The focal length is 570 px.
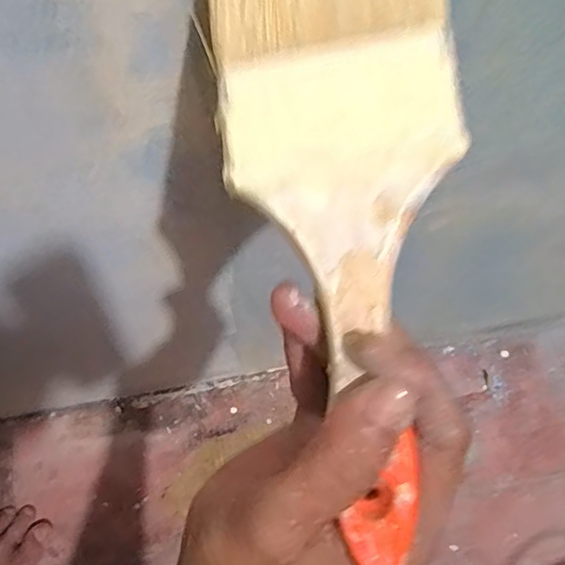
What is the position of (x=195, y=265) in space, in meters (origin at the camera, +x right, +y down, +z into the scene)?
(-0.062, -0.012, 0.392)

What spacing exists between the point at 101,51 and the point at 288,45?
9.1 centimetres

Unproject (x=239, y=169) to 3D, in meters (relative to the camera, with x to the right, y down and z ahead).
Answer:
(-0.014, -0.036, 0.182)

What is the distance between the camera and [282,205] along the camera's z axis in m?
0.181

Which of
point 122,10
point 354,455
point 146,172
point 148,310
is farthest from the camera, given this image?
point 148,310

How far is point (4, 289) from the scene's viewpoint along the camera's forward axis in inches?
14.58

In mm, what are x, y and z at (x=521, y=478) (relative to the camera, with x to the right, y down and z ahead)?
(243, 201, 596)

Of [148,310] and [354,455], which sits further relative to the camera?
[148,310]

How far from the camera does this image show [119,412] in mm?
602

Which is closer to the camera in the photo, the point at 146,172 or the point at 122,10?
the point at 122,10

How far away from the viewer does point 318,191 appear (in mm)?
180

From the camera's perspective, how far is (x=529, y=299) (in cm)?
60.5

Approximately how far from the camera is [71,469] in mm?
576

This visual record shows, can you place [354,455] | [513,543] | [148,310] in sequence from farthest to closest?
1. [513,543]
2. [148,310]
3. [354,455]

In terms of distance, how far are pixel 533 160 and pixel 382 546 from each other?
0.932ft

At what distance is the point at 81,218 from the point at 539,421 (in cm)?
52.4

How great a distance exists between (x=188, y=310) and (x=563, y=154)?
0.286 meters

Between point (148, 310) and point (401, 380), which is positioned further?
point (148, 310)

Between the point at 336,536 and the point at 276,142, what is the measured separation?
0.126 metres

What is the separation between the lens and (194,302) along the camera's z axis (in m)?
0.445

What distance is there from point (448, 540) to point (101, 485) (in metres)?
0.353

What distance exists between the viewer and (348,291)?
6.95 inches

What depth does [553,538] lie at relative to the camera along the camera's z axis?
1.877 feet
